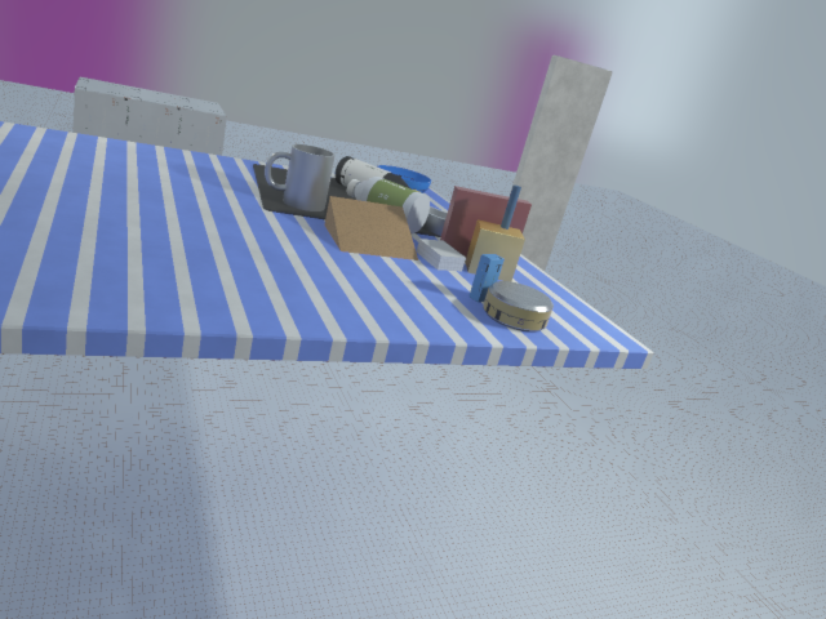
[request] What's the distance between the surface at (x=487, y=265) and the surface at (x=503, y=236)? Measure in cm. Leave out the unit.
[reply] 12
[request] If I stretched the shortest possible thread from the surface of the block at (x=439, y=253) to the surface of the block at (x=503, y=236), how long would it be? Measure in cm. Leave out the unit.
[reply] 1
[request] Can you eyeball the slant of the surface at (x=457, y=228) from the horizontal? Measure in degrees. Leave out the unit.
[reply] 90
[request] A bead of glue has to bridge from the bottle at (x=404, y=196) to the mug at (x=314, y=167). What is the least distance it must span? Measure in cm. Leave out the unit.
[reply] 4
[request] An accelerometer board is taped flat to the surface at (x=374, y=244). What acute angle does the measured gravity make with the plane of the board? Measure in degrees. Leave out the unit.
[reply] 67
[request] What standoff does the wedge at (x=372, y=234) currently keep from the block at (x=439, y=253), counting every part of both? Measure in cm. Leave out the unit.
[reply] 1
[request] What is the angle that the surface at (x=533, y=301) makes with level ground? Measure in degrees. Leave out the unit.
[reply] 1
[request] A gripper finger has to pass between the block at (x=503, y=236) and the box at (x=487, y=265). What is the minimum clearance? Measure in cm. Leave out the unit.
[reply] 8
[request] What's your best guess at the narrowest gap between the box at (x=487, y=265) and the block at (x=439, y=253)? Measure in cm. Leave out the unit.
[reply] 9
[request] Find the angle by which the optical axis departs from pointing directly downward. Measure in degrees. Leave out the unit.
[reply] 68
